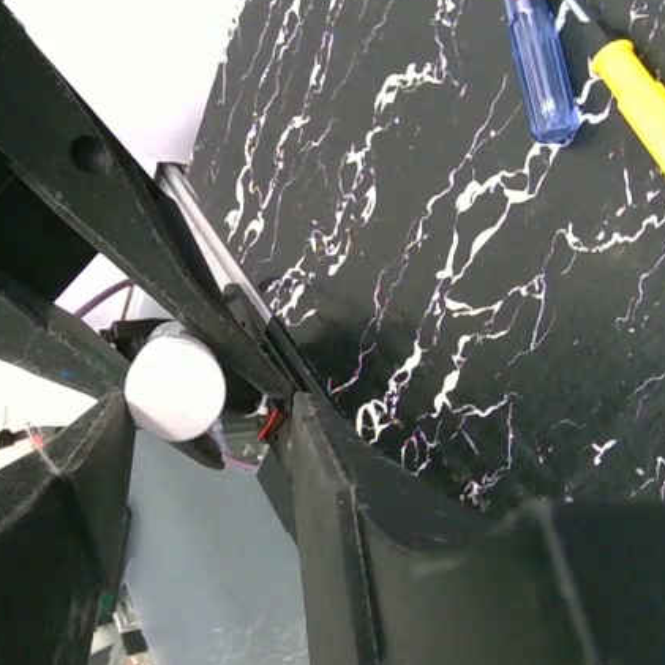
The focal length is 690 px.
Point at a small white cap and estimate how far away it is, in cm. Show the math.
Location: (177, 381)
Opposite edges: (175, 337), (175, 441)
Apparent span = 441 - 337 = 104 px
Real span ≈ 2.2 cm
Distance = focal length · real span / apparent span = 690 · 2.2 / 104 = 14.6 cm
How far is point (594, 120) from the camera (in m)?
0.335
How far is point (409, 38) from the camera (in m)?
0.444
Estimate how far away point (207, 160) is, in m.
0.691
